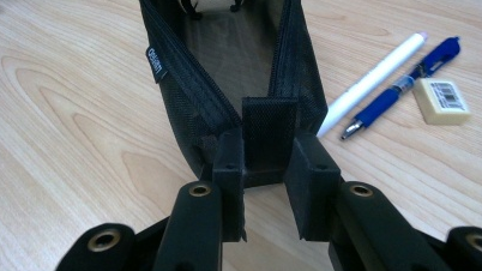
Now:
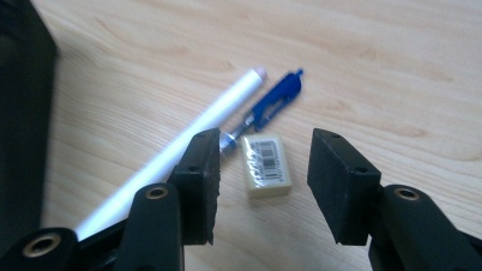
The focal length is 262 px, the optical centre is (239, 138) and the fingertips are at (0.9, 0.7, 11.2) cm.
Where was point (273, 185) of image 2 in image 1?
[456, 112]
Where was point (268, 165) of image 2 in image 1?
[449, 98]
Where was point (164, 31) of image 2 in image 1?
[322, 2]
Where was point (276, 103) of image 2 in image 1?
[438, 61]
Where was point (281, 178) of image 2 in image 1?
[462, 107]
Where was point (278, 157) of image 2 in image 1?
[456, 94]
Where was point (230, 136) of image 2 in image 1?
[410, 77]
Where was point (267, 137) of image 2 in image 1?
[444, 80]
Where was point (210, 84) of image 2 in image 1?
[373, 44]
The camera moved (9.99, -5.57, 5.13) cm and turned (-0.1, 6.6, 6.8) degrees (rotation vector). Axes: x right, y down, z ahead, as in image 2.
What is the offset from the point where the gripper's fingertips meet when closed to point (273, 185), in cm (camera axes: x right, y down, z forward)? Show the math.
Match in image 1: (456, 112)
Lens distortion: small
With the camera's turn undone = (456, 112) rotated by (0.1, -6.6, -6.8) degrees = (405, 92)
Shift in x = 405 - 273 = 132 px
Pixels from centre = 405 - 239 = 166 px
Depth = (focal length * move right - pixels from centre * move ahead) / shift = (262 * 9.99 - 166 * 5.13) / 132 = (2617.38 - 851.58) / 132 = 1765.8 / 132 = 13.4 cm
Right of the camera = (x - centre x) * depth / focal length = (273 - 239) * 13.4 / 262 = 1.7 cm
Down from the camera = (y - centre y) * depth / focal length = (185 - 138) * 13.4 / 262 = 2.4 cm
Offset = (right, down, depth) - fingertips = (1.7, 2.4, 13.4) - (0.9, 0.7, 11.2) = (0.8, 1.7, 2.2) cm
Between the fingers? no
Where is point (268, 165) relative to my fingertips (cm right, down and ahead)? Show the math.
Match in image 1: (449, 98)
Lens distortion: small
With the camera's turn undone = (449, 98) rotated by (0.1, -6.6, -6.8) degrees = (398, 80)
Shift in x = 398 - 268 = 130 px
Pixels from centre = 398 - 239 = 159 px
Depth = (focal length * move right - pixels from centre * move ahead) / shift = (262 * 9.99 - 159 * 5.13) / 130 = (2617.38 - 815.67) / 130 = 1801.71 / 130 = 13.9 cm
Right of the camera = (x - centre x) * depth / focal length = (268 - 239) * 13.9 / 262 = 1.5 cm
Down from the camera = (y - centre y) * depth / focal length = (165 - 138) * 13.9 / 262 = 1.4 cm
Offset = (right, down, depth) - fingertips = (1.5, 1.4, 13.9) - (0.9, 0.7, 11.2) = (0.6, 0.7, 2.7) cm
Between the fingers? no
